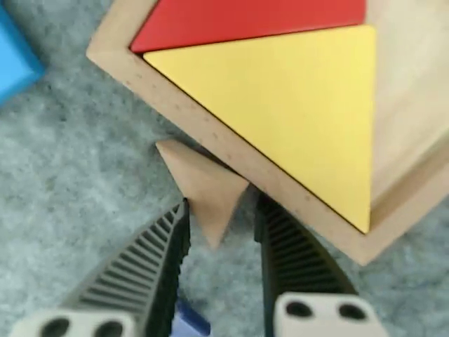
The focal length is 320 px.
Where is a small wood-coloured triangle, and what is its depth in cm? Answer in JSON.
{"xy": [204, 182], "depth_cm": 11.4}
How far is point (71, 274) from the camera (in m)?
0.14
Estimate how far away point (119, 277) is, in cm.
8.6
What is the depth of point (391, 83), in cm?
10.6
